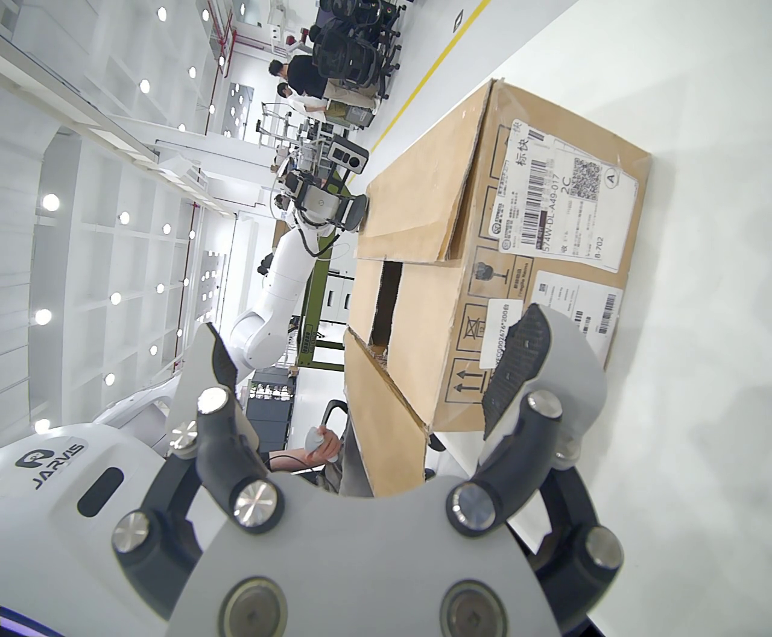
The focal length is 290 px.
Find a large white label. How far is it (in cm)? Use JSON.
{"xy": [564, 204], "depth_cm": 19.3}
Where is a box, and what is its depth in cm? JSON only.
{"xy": [515, 204], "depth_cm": 18.4}
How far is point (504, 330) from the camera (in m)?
0.197
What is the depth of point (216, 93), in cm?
607.1
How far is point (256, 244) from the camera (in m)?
6.499
